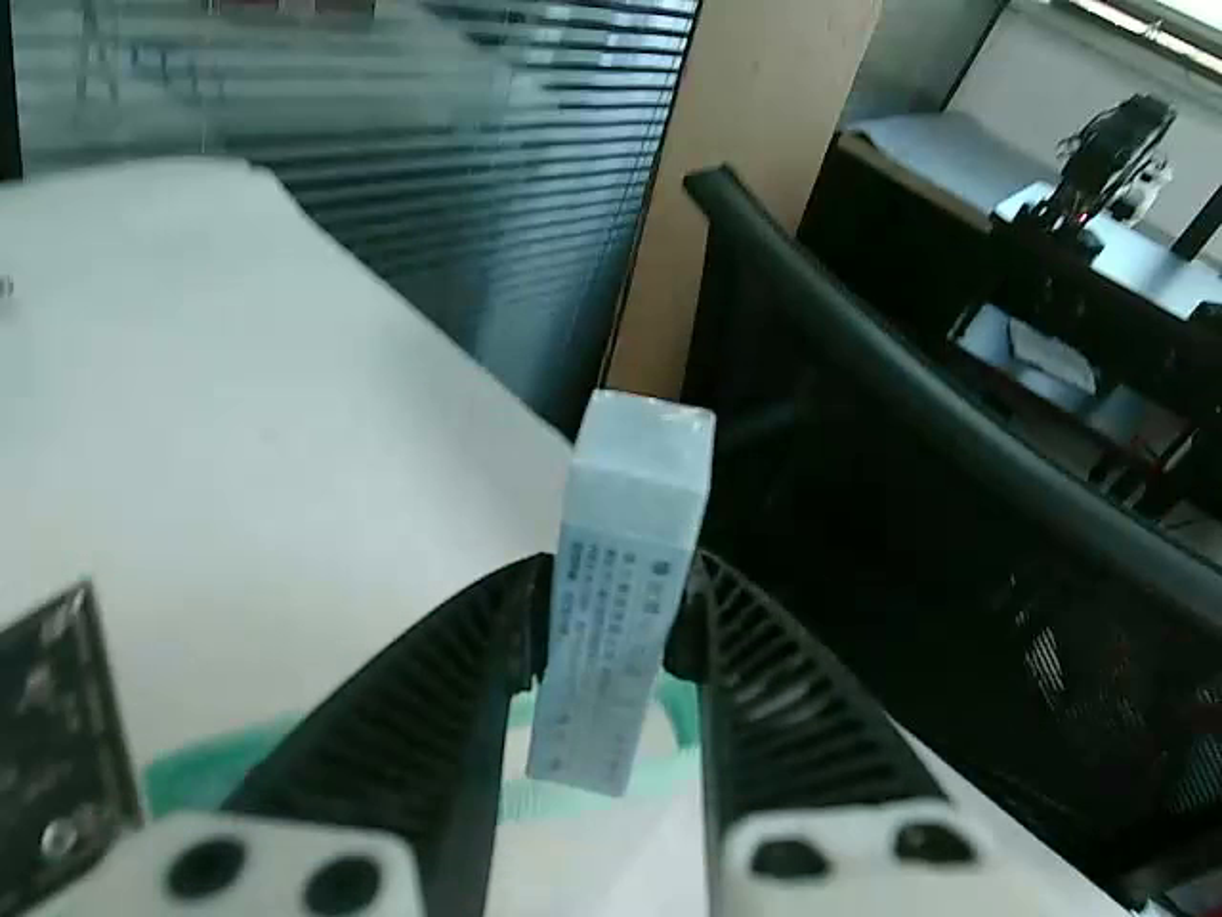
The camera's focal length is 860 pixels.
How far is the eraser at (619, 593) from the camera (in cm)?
12.1
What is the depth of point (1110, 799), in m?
0.49
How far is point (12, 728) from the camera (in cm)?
33.0
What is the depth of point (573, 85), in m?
0.97
